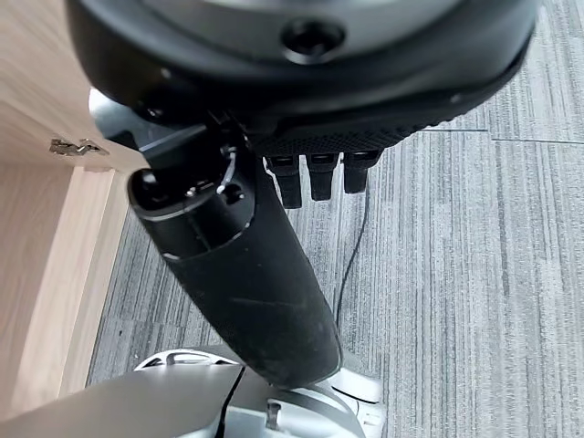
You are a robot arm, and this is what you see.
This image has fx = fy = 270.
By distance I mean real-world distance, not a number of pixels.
### Kindly provide the distance between pixel (554,161) and pixel (407,341).
47.6 cm.

### Pixel (554,161) and pixel (351,368): which of them is farther from the lens?
Pixel (554,161).

### Which one is more distant from the lens: pixel (328,223) or pixel (407,341)?
Pixel (328,223).

### How far from the camera would you say pixel (548,41) is?
62.6 cm.

### In this picture, how far from the camera is pixel (562,262)?
50.8 cm.

### What distance is pixel (17,368) from the camera at?
51.9 cm.

